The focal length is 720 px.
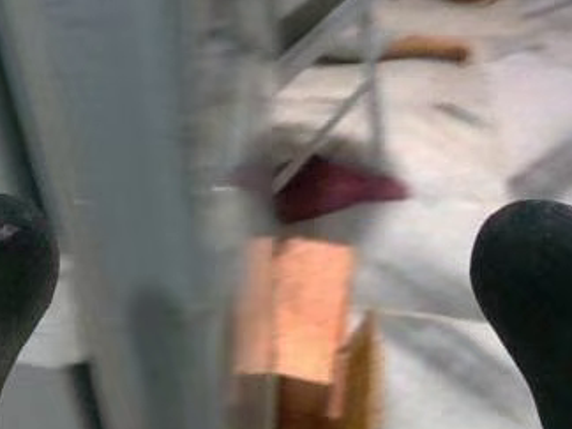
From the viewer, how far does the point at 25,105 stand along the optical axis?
0.553 feet

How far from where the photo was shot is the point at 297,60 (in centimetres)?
88.1

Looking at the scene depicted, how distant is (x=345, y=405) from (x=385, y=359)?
0.138m

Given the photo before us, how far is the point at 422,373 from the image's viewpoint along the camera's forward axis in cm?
100.4

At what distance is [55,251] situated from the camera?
10.2 cm

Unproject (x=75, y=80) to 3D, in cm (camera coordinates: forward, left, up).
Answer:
(16.3, 4.9, 3.1)

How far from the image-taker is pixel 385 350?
102.8 centimetres

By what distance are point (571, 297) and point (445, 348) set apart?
988 mm

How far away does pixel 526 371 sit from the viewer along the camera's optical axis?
0.304 ft

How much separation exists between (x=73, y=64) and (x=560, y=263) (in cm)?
11.6

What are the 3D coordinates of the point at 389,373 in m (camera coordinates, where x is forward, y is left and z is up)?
(1.001, -0.137, -0.215)

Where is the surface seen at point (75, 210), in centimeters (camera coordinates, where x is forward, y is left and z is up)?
(18.8, 5.6, 0.1)

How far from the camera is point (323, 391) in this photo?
774 millimetres

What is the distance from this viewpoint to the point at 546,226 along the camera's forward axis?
3.63 inches

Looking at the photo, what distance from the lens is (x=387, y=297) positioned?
1097 mm
